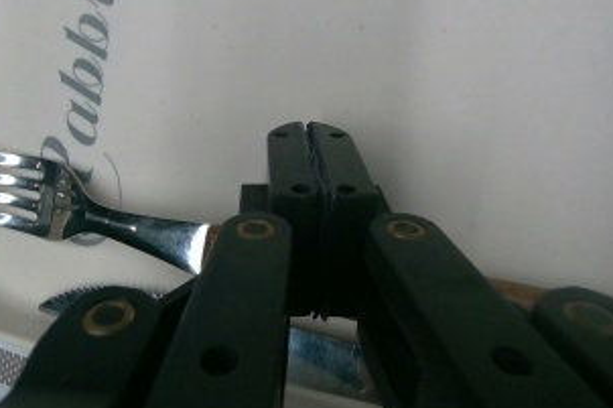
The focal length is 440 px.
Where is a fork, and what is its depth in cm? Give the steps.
Pixel: (67, 214)
Edge pixels: (49, 239), (66, 166)
Span in the image = √((66 - 49)² + (239 - 166)²) = 75 px
True span ≈ 2.3 cm
Distance from the camera = focal length · true span / span in the image = 440 · 2.3 / 75 = 13.5 cm
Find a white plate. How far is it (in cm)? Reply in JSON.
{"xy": [498, 55], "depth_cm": 9.7}
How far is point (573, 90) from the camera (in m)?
0.092
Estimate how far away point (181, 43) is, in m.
0.122
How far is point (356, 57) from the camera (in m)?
0.107
